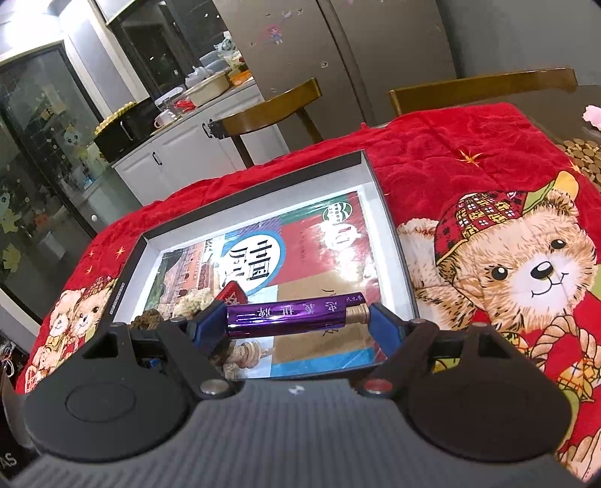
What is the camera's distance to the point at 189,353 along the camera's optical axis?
0.070 meters

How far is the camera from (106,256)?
0.488m

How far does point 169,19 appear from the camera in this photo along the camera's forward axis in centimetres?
146.7

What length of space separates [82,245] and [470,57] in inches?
100.77

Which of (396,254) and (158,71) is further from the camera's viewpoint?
(158,71)

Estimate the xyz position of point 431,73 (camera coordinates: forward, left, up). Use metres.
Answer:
(1.014, -0.615, 0.756)

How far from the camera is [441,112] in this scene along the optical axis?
12.50 inches

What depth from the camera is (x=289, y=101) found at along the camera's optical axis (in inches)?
35.71

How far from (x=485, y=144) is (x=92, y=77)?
8.868 feet

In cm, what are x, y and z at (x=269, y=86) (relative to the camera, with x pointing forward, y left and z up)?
(113.0, 12.7, 68.7)

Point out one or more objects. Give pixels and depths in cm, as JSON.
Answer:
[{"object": "box", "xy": [394, 240], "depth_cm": 18.6}, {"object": "book", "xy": [319, 248], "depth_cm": 25.0}, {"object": "purple tube", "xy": [297, 314], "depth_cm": 13.8}, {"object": "red bear-print cloth", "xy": [488, 244], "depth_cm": 17.7}]

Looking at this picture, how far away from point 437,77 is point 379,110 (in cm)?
34.1

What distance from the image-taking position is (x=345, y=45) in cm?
98.4

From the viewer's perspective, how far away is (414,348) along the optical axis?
0.074 m

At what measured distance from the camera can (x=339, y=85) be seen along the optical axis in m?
1.112

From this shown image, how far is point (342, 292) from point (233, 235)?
0.160m

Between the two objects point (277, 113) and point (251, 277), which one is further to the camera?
point (277, 113)

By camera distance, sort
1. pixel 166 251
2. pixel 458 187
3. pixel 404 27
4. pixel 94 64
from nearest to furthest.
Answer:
pixel 458 187 < pixel 166 251 < pixel 404 27 < pixel 94 64
